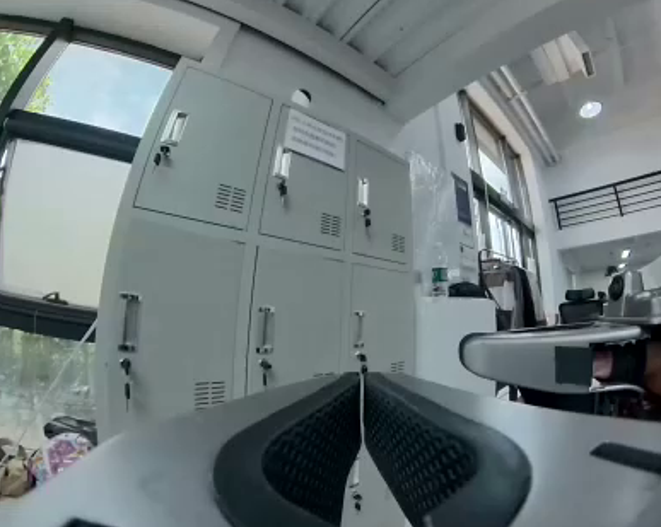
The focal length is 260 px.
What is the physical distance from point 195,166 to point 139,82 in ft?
3.992

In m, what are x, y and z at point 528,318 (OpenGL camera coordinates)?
(1.889, -0.555, -2.065)

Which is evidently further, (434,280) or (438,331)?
(434,280)

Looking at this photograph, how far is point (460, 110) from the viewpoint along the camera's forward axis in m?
2.583

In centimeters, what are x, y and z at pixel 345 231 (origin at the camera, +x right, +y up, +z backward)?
(4.6, 9.9, -77.9)

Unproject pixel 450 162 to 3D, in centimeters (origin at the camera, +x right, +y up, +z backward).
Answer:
(112.7, 95.8, -218.9)

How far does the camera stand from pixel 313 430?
0.248ft

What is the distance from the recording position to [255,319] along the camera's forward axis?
0.596 m

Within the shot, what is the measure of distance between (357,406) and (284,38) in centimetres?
179.9

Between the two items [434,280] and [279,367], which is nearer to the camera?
[279,367]

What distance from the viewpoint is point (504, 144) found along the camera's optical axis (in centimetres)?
452.8

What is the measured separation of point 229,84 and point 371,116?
1.268m

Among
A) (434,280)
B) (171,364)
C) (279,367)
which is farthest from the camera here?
(434,280)

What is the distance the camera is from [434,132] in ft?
6.882

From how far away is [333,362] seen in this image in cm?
69.6

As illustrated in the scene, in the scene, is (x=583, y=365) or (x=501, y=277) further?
(x=501, y=277)

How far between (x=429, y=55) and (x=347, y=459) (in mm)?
2055

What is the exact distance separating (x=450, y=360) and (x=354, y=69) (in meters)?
1.758

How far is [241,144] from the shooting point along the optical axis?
624 millimetres

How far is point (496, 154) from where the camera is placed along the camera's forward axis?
4149mm

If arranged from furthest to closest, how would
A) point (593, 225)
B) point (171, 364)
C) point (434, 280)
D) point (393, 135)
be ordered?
point (593, 225) → point (393, 135) → point (434, 280) → point (171, 364)

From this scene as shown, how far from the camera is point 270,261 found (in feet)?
2.090

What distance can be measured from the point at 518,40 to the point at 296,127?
4.600 ft
